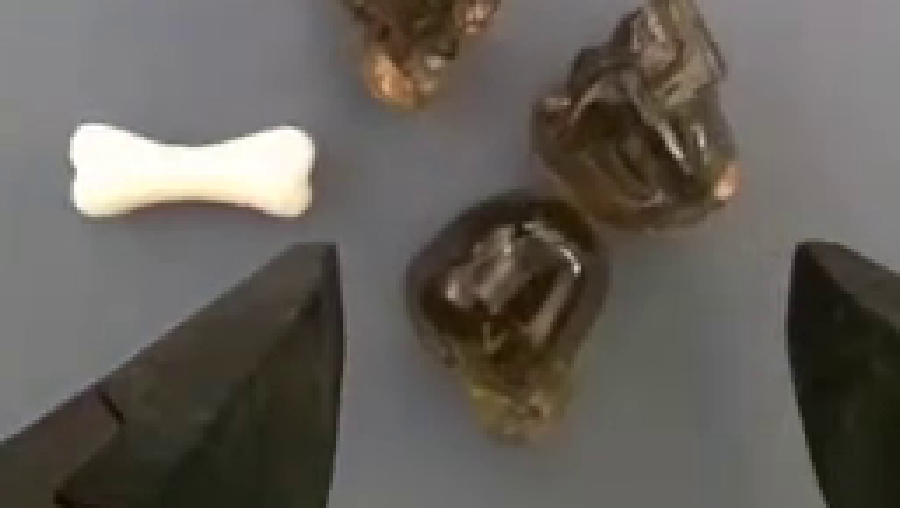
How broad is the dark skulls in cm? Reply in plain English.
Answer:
1.9 cm
